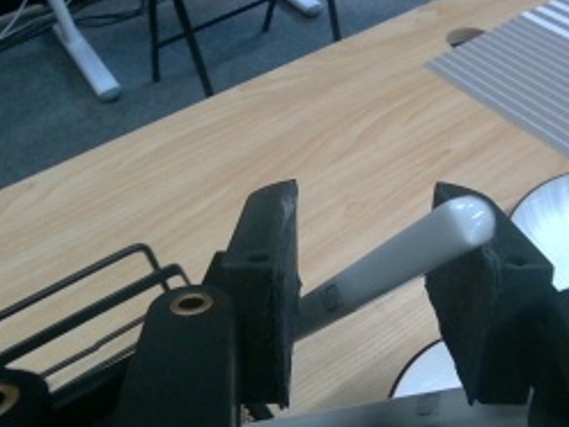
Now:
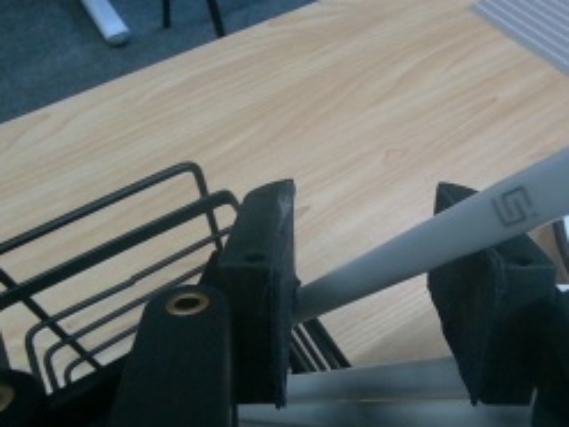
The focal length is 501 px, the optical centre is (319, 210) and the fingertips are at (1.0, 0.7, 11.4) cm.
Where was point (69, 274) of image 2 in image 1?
[40, 344]
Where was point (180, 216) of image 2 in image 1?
[141, 285]
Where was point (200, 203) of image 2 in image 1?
[152, 276]
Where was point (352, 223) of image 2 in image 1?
[314, 275]
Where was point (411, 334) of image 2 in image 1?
[370, 377]
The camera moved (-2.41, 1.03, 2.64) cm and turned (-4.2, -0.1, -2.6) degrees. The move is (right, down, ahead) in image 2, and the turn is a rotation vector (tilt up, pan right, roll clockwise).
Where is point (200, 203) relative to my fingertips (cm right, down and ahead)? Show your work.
Same point in image 1: (152, 276)
Lens distortion: small
Corrected for the turn = (152, 276) rotated by (4.2, 0.1, 2.6) degrees = (152, 231)
Shift in x = 152 - 200 = -48 px
Pixels from centre = 152 - 319 = -167 px
Depth = (focal length * move right - pixels from centre * move ahead) / shift = (501 * (-2.41) - (-167) * 2.64) / (-48) = (-1207.41 - (-440.88)) / (-48) = -766.53 / (-48) = 16.0 cm
Right of the camera = (x - centre x) * depth / focal length = (200 - 319) * 16.0 / 501 = -3.8 cm
Down from the camera = (y - centre y) * depth / focal length = (203 - 210) * 16.0 / 501 = -0.2 cm
Offset = (right, down, depth) - fingertips = (-3.8, -0.2, 16.0) - (1.0, 0.7, 11.4) = (-4.8, -0.9, 4.6) cm
If I closed now, would that point be between the fingertips? no
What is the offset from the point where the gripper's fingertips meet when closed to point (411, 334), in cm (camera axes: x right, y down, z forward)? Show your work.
Same point in image 1: (370, 377)
Lens distortion: small
Corrected for the turn = (370, 377) rotated by (4.2, 0.1, 2.6) degrees = (363, 339)
Shift in x = 363 - 411 = -48 px
Pixels from centre = 363 - 319 = 44 px
Depth = (focal length * move right - pixels from centre * move ahead) / shift = (501 * (-2.41) - 44 * 2.64) / (-48) = (-1207.41 - 116.16) / (-48) = -1323.57 / (-48) = 27.6 cm
Right of the camera = (x - centre x) * depth / focal length = (411 - 319) * 27.6 / 501 = 5.1 cm
Down from the camera = (y - centre y) * depth / focal length = (334 - 210) * 27.6 / 501 = 6.8 cm
Offset = (right, down, depth) - fingertips = (5.1, 6.8, 27.6) - (1.0, 0.7, 11.4) = (4.1, 6.1, 16.2) cm
If I closed now, would that point be between the fingertips? no
